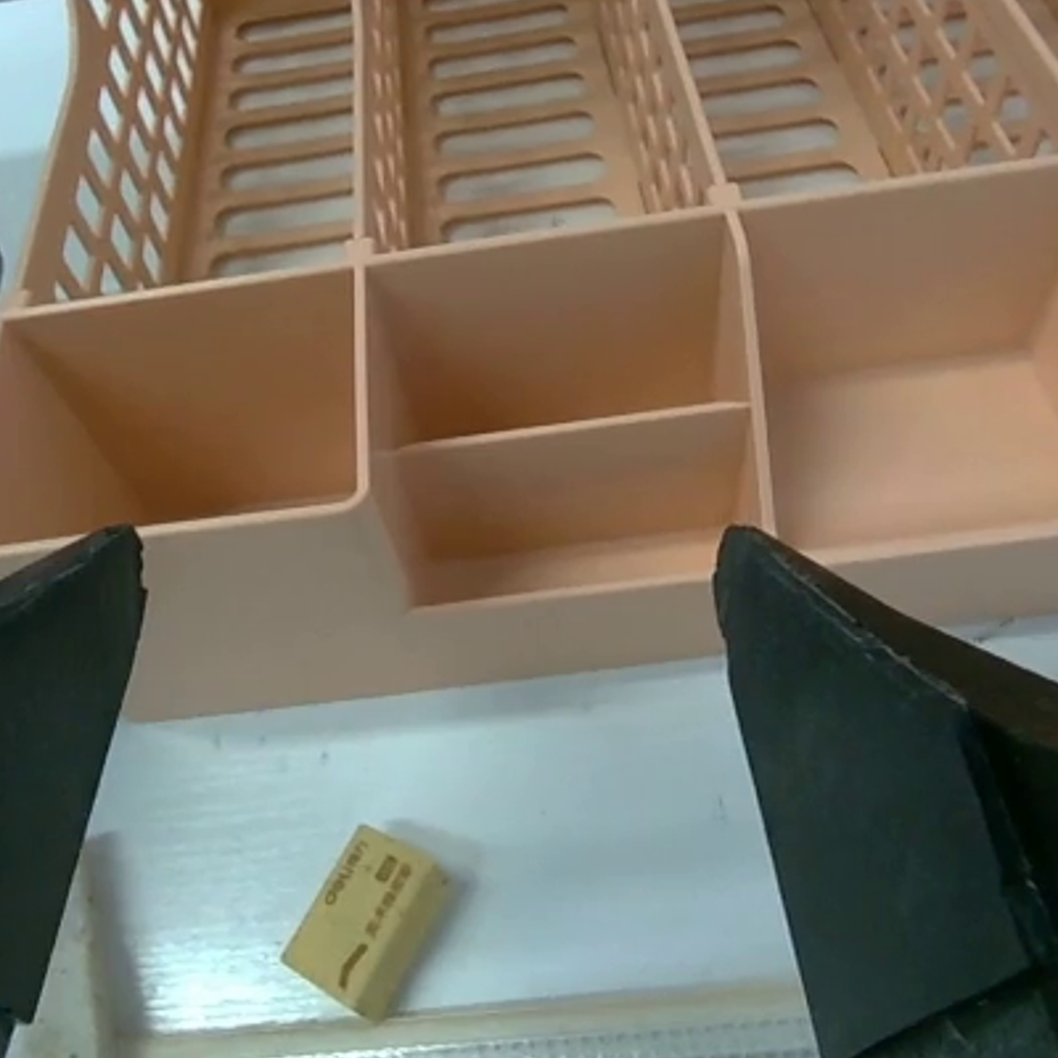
The orange file rack — depth? Report lengths in m. Answer in a sentence.
=> The depth is 0.229 meters.
In three-dimensional space, how far apart are the orange file rack @ column 546, row 453 and the yellow eraser @ column 366, row 921? Report lengths in m. Answer in a sentence.
=> It's about 0.105 meters.
Looking at the yellow eraser, how wide is it? Report lengths in m. Answer in a sentence.
=> It measures about 0.025 meters.
What is the distance between the camera and the yellow eraser? Report lengths in m. Answer in a sentence.
=> It's roughly 0.213 meters from the lens.
